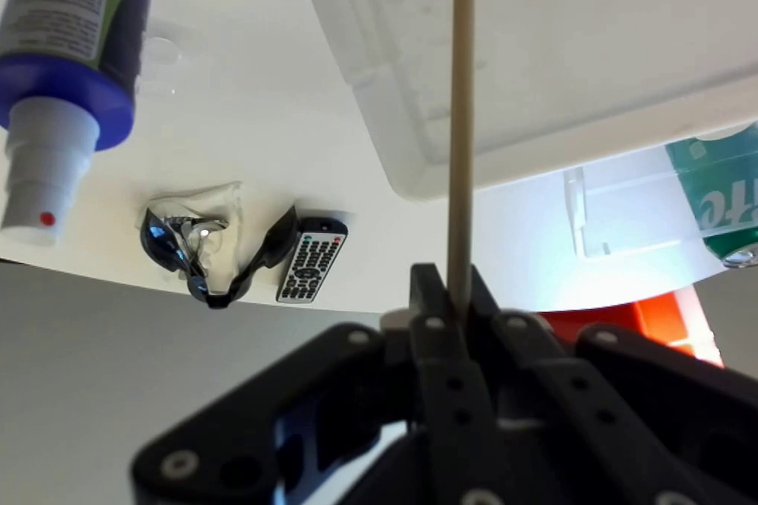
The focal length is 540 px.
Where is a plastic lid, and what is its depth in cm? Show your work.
Pixel: (53, 127)
Opposite edges: (38, 245), (58, 99)
Apparent span = √((58 − 38)² + (245 − 99)²) = 147 px
Actual span ≈ 5.0 cm
Depth = focal length × actual span / apparent span = 540 × 5.0 / 147 = 18.4 cm
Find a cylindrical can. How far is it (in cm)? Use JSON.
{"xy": [733, 179], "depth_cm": 40.9}
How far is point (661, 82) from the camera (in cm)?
23.5
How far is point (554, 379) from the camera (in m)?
0.099
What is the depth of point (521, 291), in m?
0.798
